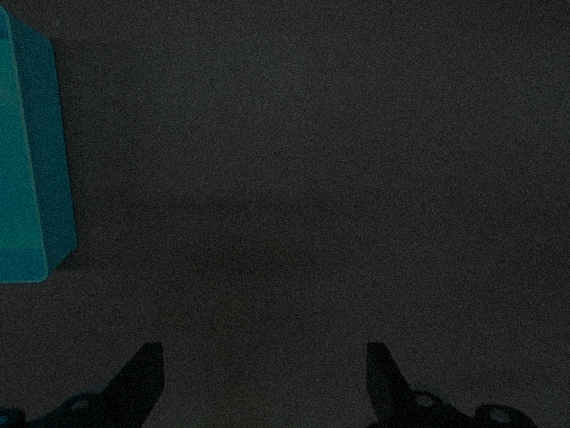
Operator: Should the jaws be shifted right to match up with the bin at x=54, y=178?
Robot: No
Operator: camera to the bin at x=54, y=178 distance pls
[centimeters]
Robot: Maybe 46.2 cm.
